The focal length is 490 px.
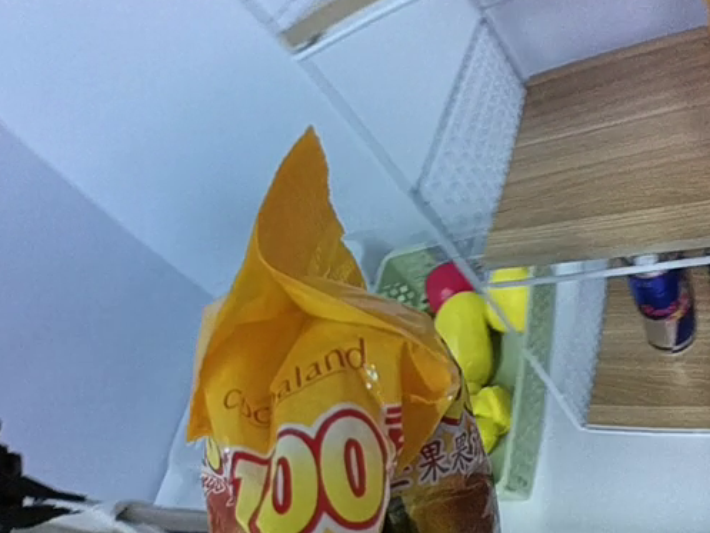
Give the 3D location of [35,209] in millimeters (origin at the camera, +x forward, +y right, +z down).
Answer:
(718, -550, -97)

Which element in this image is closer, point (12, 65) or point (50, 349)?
point (12, 65)

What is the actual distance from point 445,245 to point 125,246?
759 millimetres

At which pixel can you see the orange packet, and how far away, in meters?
(322, 487), 0.065 meters

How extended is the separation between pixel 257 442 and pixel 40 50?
701 mm

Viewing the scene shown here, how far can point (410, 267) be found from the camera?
62.1 cm

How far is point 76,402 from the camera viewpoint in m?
0.71

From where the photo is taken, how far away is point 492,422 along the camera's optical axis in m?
0.41

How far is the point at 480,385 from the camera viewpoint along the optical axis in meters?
0.49

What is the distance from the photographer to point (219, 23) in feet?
1.52

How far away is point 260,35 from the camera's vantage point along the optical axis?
468 millimetres

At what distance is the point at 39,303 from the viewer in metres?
0.70

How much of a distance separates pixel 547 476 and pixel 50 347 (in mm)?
746

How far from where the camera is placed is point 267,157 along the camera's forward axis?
616mm

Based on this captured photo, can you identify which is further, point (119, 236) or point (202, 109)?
point (119, 236)

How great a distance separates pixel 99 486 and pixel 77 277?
1.197 feet

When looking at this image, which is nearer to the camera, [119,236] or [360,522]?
[360,522]

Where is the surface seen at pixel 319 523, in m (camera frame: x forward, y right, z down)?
(0.062, -0.005, 0.036)
